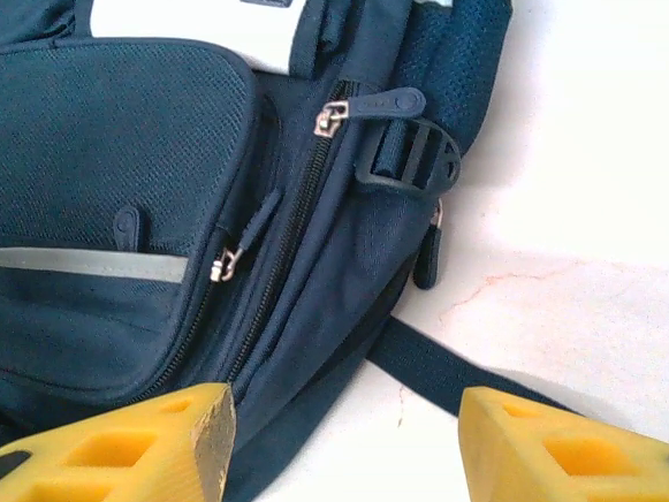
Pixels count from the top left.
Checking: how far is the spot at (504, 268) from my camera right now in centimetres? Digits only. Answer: 20.5
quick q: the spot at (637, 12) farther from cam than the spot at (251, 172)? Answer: yes
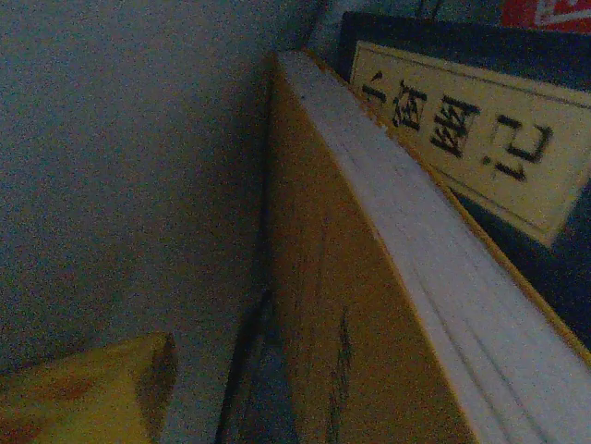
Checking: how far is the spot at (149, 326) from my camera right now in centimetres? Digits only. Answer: 11.9
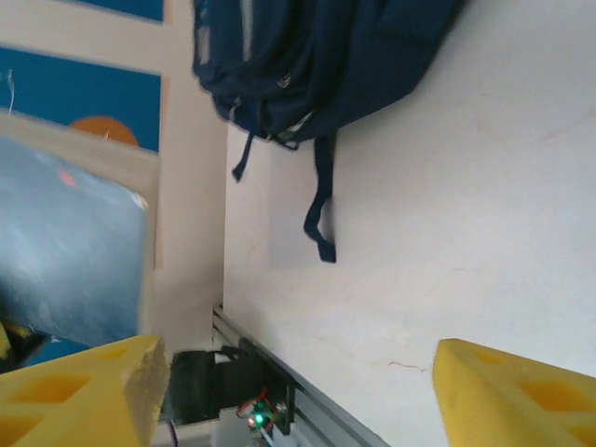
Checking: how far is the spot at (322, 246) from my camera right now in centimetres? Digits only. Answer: 36.9
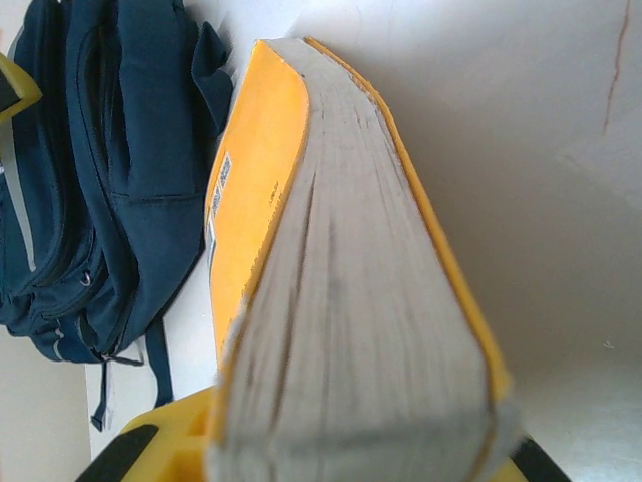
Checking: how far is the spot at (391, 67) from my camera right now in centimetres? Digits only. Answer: 15.3
